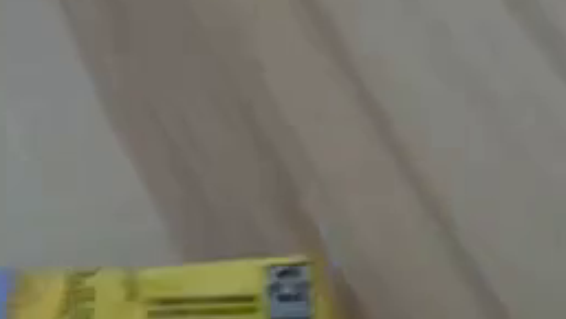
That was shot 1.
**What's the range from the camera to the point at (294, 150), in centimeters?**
15.4

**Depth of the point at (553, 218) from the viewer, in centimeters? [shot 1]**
14.5

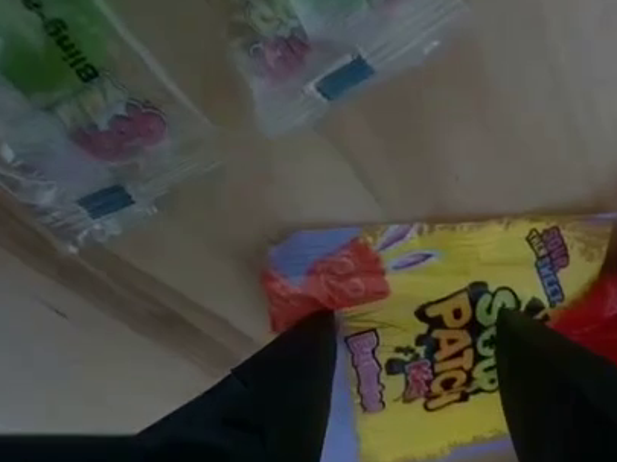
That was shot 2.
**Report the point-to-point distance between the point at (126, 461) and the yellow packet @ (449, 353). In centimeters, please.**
8.7

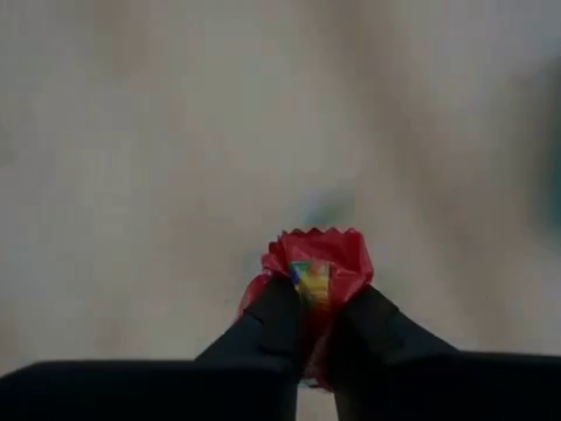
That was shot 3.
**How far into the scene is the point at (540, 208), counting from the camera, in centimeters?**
24.7

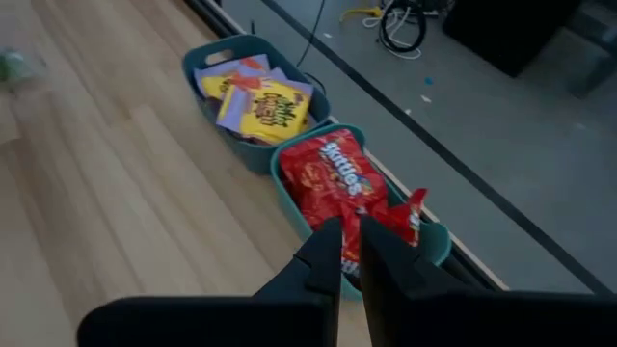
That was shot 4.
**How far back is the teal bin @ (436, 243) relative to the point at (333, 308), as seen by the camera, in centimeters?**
19.7

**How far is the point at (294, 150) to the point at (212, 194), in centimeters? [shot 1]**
2.0

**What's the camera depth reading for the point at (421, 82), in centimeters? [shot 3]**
23.6

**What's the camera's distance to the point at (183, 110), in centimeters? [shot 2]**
8.0

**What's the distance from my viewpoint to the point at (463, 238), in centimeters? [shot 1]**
14.5

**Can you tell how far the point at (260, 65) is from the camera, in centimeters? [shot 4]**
35.1

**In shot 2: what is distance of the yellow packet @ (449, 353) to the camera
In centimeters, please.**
11.0

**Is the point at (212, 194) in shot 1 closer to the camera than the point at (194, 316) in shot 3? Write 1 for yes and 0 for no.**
1

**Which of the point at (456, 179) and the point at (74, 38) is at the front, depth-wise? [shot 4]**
point at (74, 38)

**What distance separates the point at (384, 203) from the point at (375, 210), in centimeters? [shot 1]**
0.2

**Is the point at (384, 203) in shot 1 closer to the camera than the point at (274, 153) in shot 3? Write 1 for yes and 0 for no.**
1

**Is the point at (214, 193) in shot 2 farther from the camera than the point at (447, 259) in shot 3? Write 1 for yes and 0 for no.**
0

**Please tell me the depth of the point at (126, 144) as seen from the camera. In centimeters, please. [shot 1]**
15.7

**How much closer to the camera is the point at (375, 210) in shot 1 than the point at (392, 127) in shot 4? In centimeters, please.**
143.0

